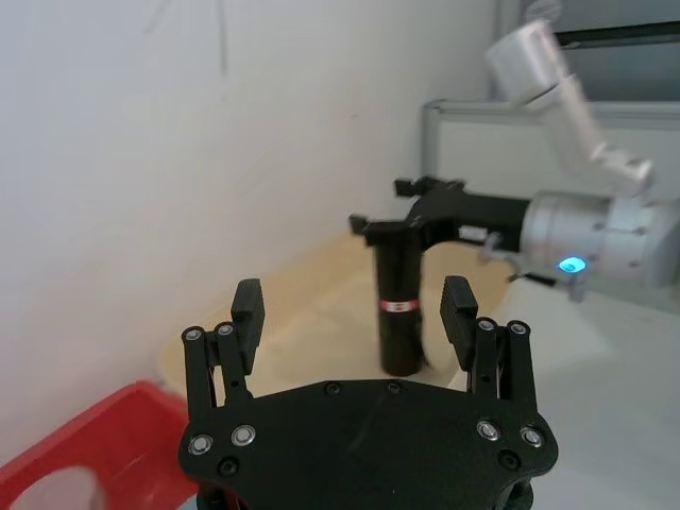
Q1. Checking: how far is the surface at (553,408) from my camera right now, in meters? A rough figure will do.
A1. 0.46 meters

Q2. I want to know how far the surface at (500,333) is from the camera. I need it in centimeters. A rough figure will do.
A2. 15 centimeters

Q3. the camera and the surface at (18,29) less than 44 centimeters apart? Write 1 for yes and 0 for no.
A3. 1

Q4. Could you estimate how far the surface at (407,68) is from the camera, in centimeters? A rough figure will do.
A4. 71 centimeters

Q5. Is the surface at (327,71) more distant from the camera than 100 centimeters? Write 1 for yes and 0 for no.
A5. 0

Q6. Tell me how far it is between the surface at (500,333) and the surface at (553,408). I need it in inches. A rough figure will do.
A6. 15 inches

